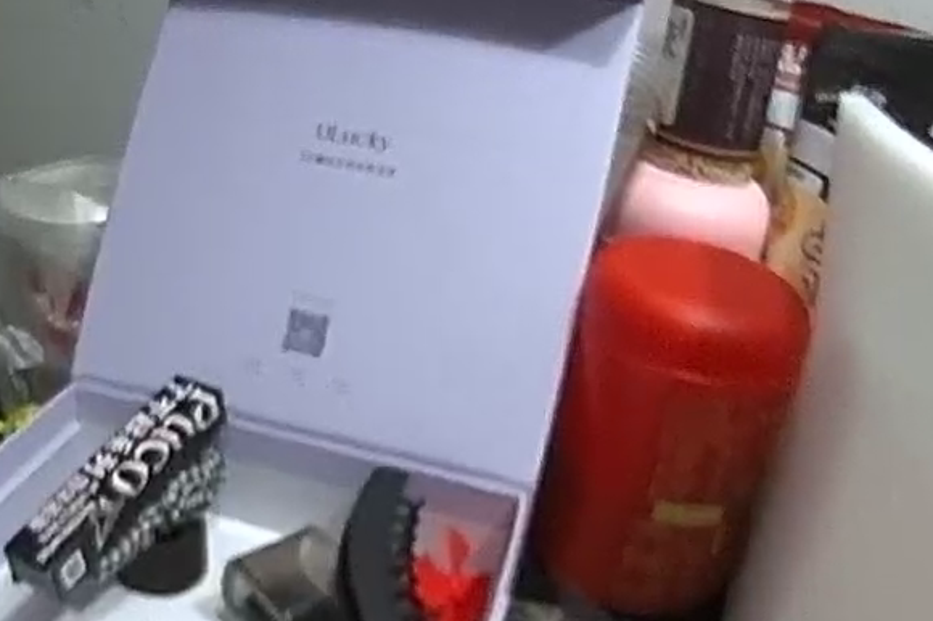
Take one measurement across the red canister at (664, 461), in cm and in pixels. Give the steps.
Real size ≈ 16.9 cm
Opposite edges: (634, 613), (709, 244)
Size in the image = √((709 - 634)² + (613 - 244)²) = 377 px
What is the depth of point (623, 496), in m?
0.414
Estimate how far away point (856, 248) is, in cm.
31.6
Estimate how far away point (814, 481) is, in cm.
33.4
